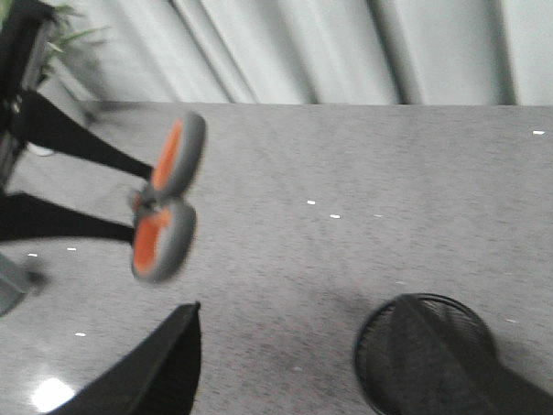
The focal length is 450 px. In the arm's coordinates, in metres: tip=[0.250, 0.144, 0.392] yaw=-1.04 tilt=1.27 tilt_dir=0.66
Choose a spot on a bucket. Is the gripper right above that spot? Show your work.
Bucket: at (375, 362)
Spot straight below the gripper: below the picture
Error right in the picture ~ -0.019 m
Error up in the picture ~ 0.100 m
Picture right, in the arm's axes = (cos(yaw), sin(yaw)) = (cos(-1.04), sin(-1.04)) = (0.506, -0.862)
Picture up, in the arm's axes = (-sin(yaw), cos(yaw)) = (0.862, 0.506)
Move = error right * picture right + error up * picture up = -0.019 * (0.506, -0.862) + 0.100 * (0.862, 0.506) = (0.077, 0.067) m
Goal = tip + move = (0.250, 0.144) + (0.077, 0.067) = (0.327, 0.211) m
Length of the move = sqrt(0.077**2 + 0.067**2) = 0.102 m
Lined up (within 0.02 m)? 0.102 >= 0.02, so no
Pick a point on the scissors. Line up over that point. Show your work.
Scissors: at (170, 196)
Spot straight below the gripper: below the picture
Error right in the picture ~ -0.070 m
Error up in the picture ~ 0.105 m
Picture right, in the arm's axes = (cos(yaw), sin(yaw)) = (cos(-1.04), sin(-1.04)) = (0.506, -0.862)
Picture up, in the arm's axes = (-sin(yaw), cos(yaw)) = (0.862, 0.506)
Move = error right * picture right + error up * picture up = -0.070 * (0.506, -0.862) + 0.105 * (0.862, 0.506) = (0.055, 0.113) m
Goal = tip + move = (0.250, 0.144) + (0.055, 0.113) = (0.305, 0.257) m
Length of the move = sqrt(0.055**2 + 0.113**2) = 0.126 m
Lined up before moving (within 0.02 m)? 0.126 >= 0.02, so no
